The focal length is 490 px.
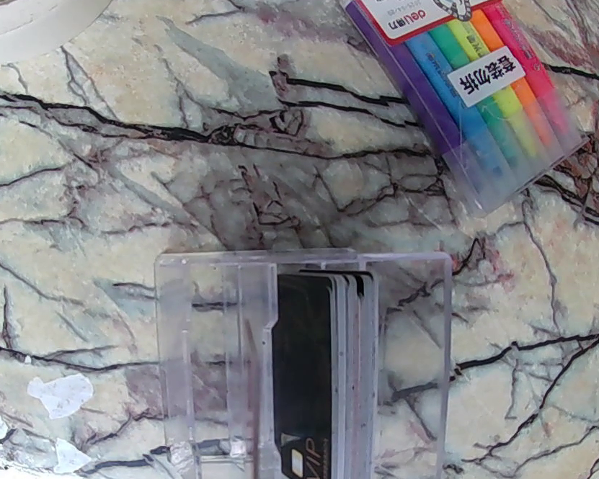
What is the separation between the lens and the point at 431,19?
0.755ft

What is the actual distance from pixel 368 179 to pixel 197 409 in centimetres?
14.1

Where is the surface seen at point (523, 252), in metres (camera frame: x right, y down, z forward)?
(0.128, 0.005, 0.253)

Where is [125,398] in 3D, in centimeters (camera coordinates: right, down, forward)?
(-8.5, 7.8, 21.8)

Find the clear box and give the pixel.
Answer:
(418, 372)

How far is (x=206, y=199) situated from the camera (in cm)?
22.7

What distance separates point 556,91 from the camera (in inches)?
9.59

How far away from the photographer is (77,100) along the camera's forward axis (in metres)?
0.218

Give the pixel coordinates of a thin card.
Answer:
(254,421)

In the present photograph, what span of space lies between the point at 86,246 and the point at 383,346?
155mm

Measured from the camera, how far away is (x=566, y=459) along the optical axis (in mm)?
257

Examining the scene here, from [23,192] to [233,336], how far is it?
0.128 m

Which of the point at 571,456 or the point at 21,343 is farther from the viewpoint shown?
the point at 571,456

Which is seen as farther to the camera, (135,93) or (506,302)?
(506,302)

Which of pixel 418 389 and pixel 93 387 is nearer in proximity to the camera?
pixel 93 387

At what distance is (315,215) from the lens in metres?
0.235

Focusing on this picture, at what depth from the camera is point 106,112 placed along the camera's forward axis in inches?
8.69

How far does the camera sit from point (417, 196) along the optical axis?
0.243m
